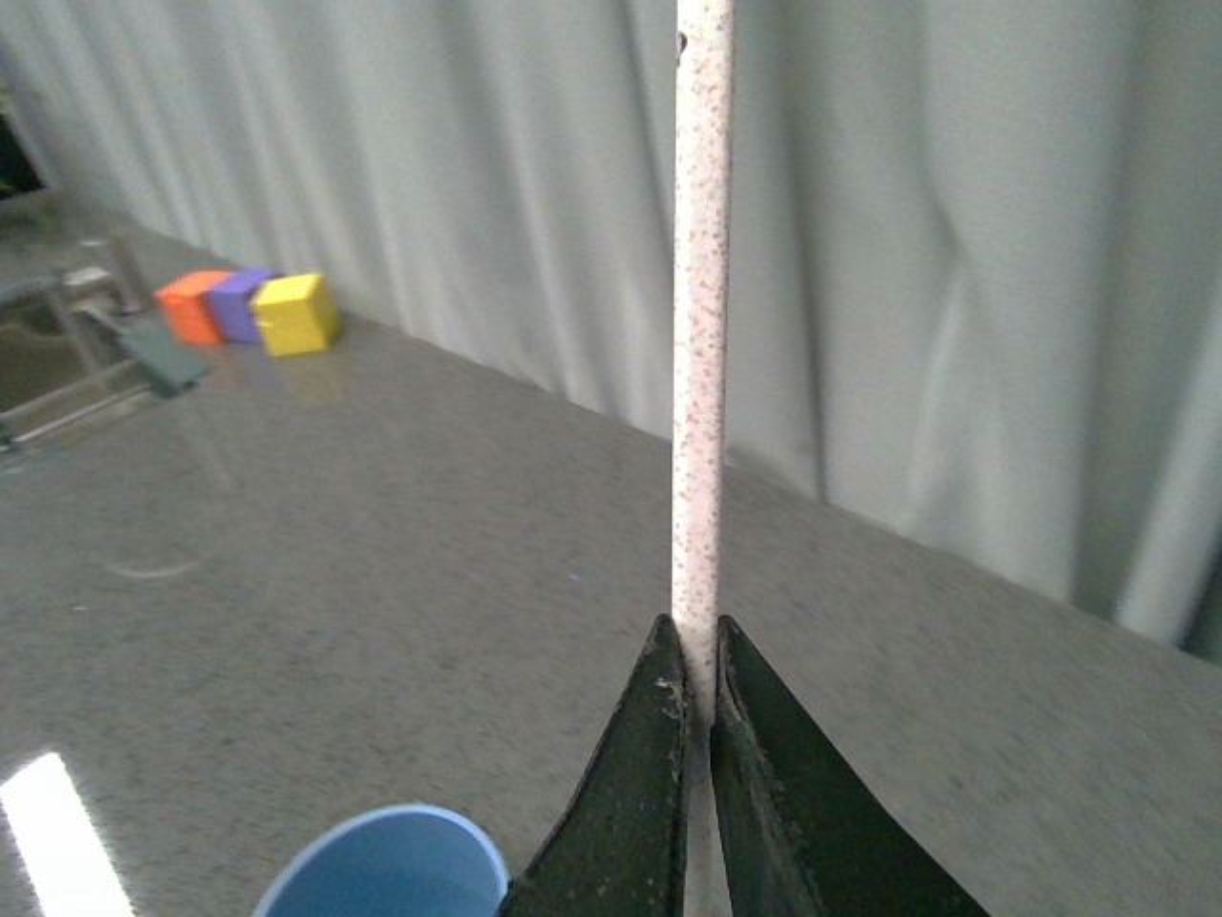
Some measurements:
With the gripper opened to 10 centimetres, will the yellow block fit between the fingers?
yes
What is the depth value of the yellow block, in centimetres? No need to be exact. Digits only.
79
